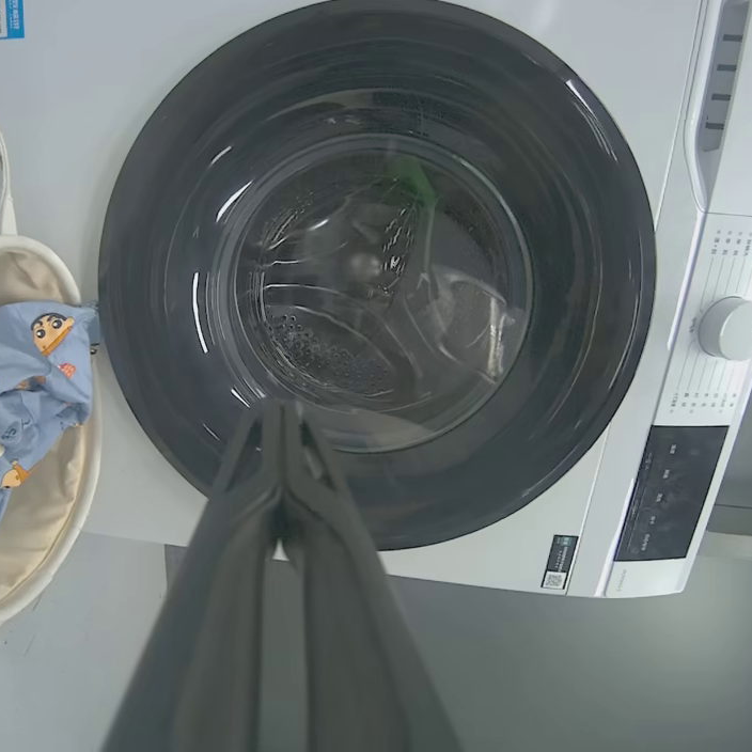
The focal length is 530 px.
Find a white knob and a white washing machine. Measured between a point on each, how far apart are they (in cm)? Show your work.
White knob: at (737, 326), depth ≈ 52.0 cm
White washing machine: at (413, 200), depth ≈ 52.7 cm
Difference in the image plane ≈ 35.3 cm
Depth difference = 52.7 - 52.0 = 0.7 cm
Straight-line distance = sqrt(difference in the image plane^2 + depth difference^2) = sqrt(35.3^2 + 0.7^2) = 35.3 cm
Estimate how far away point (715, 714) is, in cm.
131.9
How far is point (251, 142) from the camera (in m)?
0.496
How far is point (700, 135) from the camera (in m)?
0.466
